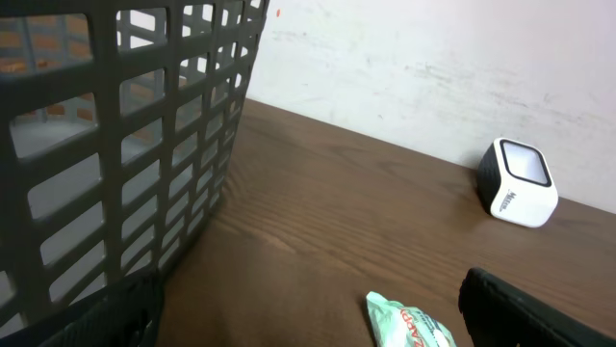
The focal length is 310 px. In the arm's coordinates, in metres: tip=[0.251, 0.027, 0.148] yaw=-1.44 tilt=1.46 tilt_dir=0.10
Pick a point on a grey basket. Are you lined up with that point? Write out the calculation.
Grey basket: at (125, 71)
Where the gripper would land if lowered vertically: below the picture
Gap right in the picture ≈ -0.074 m
Gap up in the picture ≈ 0.045 m
Picture right, in the arm's axes = (cos(yaw), sin(yaw)) = (cos(-1.44), sin(-1.44)) = (0.130, -0.991)
Picture up, in the arm's axes = (-sin(yaw), cos(yaw)) = (0.991, 0.130)
Move = gap right · picture right + gap up · picture up = -0.074 · (0.130, -0.991) + 0.045 · (0.991, 0.130) = (0.035, 0.079) m
Goal = tip + move = (0.251, 0.027) + (0.035, 0.079) = (0.286, 0.106) m
Length of the move = √(0.035² + 0.079²) = 0.086 m
Lined up (within 0.02 m)? 0.086 ≥ 0.02, so no
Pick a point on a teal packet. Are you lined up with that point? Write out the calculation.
Teal packet: at (405, 328)
Where the gripper would land if lowered vertically: below the picture
Gap right in the picture ≈ 0.109 m
Gap up in the picture ≈ 0.074 m
Picture right, in the arm's axes = (cos(yaw), sin(yaw)) = (cos(-1.44), sin(-1.44)) = (0.130, -0.991)
Picture up, in the arm's axes = (-sin(yaw), cos(yaw)) = (0.991, 0.130)
Move = gap right · picture right + gap up · picture up = 0.109 · (0.130, -0.991) + 0.074 · (0.991, 0.130) = (0.088, -0.098) m
Goal = tip + move = (0.251, 0.027) + (0.088, -0.098) = (0.339, -0.071) m
Length of the move = √(0.088² + (-0.098)²) = 0.132 m
Lined up (within 0.02 m)? 0.132 ≥ 0.02, so no
